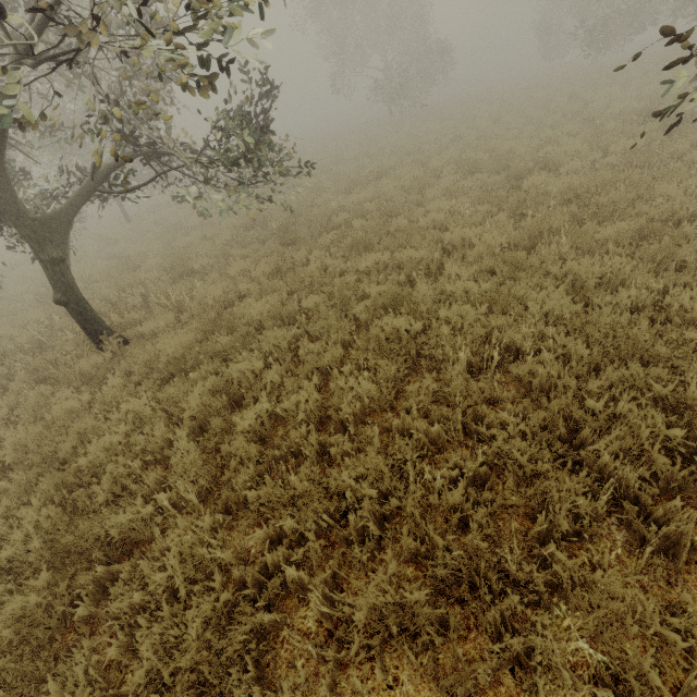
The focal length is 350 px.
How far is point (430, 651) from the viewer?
2.26 metres

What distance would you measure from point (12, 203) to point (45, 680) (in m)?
6.51

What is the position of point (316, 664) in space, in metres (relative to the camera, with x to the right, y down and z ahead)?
(-0.23, 2.28, 2.51)

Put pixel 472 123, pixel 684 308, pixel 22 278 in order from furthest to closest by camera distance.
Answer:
pixel 472 123 > pixel 22 278 > pixel 684 308

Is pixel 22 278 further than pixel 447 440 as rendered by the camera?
Yes

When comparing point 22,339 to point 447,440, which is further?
point 22,339

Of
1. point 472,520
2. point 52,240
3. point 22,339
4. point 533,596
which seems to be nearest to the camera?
point 533,596

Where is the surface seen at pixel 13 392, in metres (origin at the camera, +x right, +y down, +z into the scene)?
(-6.48, 0.85, 6.74)

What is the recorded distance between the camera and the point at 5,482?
14.8 ft

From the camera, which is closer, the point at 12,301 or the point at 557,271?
the point at 557,271

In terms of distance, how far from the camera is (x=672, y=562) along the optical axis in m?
2.44

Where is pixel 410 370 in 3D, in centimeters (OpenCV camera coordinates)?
(81, 29, 457)

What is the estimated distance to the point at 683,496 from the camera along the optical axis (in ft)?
9.04

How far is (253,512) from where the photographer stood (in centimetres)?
364

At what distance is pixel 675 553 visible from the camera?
241 centimetres

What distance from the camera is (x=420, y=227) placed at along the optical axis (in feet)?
26.1

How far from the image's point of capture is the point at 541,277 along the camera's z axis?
4930 mm

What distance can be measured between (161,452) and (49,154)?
20310 mm

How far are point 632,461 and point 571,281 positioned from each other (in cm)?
278

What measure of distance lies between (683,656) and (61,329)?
466 inches

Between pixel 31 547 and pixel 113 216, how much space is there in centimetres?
3039

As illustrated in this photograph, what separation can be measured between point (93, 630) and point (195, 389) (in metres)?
2.46

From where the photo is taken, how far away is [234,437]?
4.18 m
